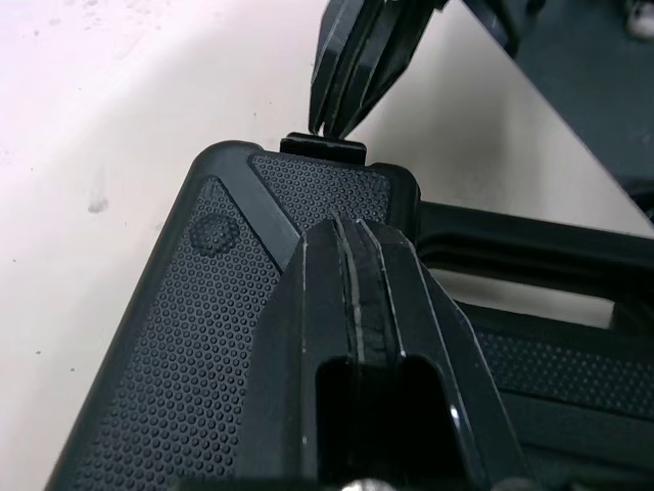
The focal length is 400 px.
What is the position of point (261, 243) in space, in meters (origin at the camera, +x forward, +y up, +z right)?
(0.105, 0.000, -0.018)

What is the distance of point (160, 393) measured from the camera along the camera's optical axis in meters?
0.087

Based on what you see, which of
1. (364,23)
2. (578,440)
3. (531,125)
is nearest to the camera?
(578,440)

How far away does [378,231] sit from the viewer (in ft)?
0.250

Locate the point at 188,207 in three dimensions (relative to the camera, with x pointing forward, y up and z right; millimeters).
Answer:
(114, 11, -40)

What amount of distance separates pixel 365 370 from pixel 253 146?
8.4cm

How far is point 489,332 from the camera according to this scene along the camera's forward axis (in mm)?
91

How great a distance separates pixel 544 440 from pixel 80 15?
0.370m

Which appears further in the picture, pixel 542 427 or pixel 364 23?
pixel 364 23

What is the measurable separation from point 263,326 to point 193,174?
7.4 centimetres

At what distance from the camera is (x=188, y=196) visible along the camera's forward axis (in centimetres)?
11.6

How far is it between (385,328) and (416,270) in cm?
1.4

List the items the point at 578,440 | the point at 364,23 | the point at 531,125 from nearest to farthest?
the point at 578,440 → the point at 364,23 → the point at 531,125

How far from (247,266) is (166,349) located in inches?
1.08

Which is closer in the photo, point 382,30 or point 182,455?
point 182,455

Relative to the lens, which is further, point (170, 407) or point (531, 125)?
point (531, 125)

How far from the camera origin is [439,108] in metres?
0.205

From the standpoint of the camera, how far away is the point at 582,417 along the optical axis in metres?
0.080

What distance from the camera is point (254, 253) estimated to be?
10.5 cm

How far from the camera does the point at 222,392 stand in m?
0.087

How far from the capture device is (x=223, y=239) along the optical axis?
0.107m

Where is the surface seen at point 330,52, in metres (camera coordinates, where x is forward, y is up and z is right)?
(0.122, 0.059, 0.001)
